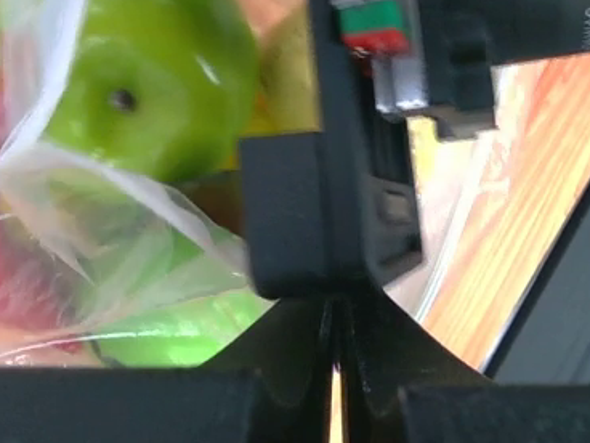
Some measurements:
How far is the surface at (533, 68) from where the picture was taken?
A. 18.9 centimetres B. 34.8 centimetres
B
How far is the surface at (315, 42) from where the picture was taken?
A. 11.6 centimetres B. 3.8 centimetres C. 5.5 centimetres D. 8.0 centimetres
D
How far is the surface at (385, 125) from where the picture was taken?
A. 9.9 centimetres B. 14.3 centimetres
A
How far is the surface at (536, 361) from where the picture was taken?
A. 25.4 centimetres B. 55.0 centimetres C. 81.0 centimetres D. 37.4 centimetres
D
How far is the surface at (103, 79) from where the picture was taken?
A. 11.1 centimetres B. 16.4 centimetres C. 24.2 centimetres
B
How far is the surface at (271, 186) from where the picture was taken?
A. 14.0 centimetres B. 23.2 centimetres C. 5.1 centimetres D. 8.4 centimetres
D
